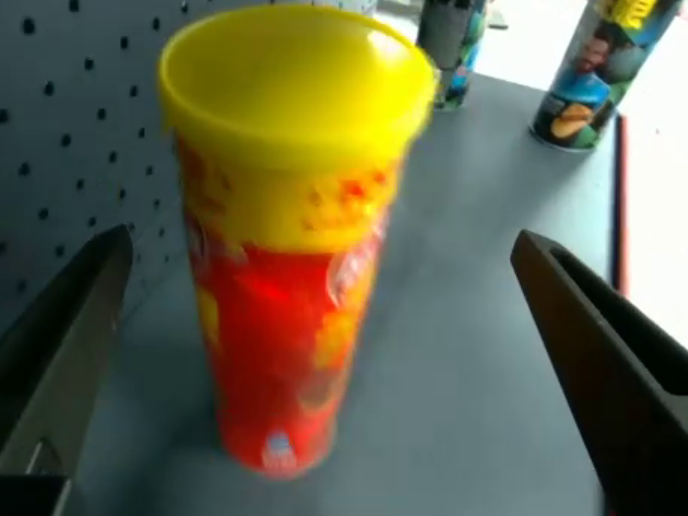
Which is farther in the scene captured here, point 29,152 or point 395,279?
point 395,279

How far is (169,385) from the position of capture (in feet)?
0.934

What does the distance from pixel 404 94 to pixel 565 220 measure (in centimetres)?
34.3

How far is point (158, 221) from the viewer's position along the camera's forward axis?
1.021 feet

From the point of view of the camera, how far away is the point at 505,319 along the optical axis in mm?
346

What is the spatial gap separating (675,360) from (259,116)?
0.316 feet

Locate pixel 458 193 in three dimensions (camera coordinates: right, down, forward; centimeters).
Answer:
(9.8, -5.6, 44.4)

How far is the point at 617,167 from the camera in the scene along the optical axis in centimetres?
49.5

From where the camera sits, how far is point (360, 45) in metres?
0.137

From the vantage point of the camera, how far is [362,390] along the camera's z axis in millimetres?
298

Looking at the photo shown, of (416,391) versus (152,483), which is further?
(416,391)

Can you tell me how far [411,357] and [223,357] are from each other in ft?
0.516

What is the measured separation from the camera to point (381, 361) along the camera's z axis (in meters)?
0.313

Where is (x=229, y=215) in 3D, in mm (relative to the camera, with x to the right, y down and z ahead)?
(-31, -11, 133)

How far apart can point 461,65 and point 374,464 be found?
38.1cm

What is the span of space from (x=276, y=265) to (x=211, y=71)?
2.17 inches

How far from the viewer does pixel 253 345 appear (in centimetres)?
17.3

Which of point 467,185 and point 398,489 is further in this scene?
point 467,185

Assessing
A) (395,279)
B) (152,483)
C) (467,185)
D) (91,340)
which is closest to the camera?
(91,340)

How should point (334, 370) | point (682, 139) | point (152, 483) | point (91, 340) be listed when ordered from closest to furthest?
point (91, 340) < point (334, 370) < point (152, 483) < point (682, 139)

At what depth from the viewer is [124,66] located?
0.234 m

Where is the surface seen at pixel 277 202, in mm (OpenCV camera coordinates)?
(-17, -14, 125)

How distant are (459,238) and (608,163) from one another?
200mm
